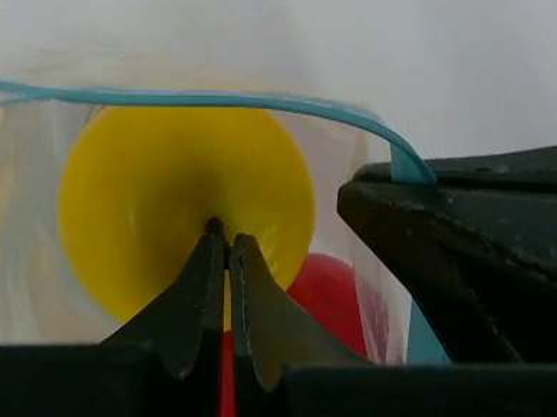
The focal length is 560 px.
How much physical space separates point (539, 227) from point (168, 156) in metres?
0.095

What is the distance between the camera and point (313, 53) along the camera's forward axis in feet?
1.065

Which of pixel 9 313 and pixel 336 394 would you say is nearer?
pixel 336 394

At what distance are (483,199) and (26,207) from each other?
22.2 cm

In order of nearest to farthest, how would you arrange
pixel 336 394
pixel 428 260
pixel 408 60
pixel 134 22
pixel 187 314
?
1. pixel 336 394
2. pixel 187 314
3. pixel 428 260
4. pixel 134 22
5. pixel 408 60

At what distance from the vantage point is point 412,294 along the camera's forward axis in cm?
13.6

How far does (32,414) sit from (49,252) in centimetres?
25.2

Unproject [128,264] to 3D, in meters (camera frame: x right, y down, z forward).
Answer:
(-0.040, 0.015, 0.147)

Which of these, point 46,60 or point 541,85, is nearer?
point 46,60

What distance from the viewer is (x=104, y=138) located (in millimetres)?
153

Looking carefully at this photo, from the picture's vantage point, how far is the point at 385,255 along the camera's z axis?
0.455ft

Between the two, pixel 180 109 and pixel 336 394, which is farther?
pixel 180 109

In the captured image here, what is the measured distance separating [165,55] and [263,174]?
0.534ft

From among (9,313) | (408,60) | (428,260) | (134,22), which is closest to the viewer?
(428,260)

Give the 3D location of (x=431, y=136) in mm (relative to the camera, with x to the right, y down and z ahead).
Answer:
(91, -43, 344)

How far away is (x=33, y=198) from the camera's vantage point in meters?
0.263

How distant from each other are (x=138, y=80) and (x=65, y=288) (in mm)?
113

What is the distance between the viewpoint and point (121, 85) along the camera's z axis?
284mm

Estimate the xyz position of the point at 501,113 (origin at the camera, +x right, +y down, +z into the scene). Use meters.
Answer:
(0.140, -0.060, 0.364)

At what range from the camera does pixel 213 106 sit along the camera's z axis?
0.159m

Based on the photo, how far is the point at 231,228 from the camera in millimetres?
155

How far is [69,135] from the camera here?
271 mm

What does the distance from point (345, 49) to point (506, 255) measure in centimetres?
25.9
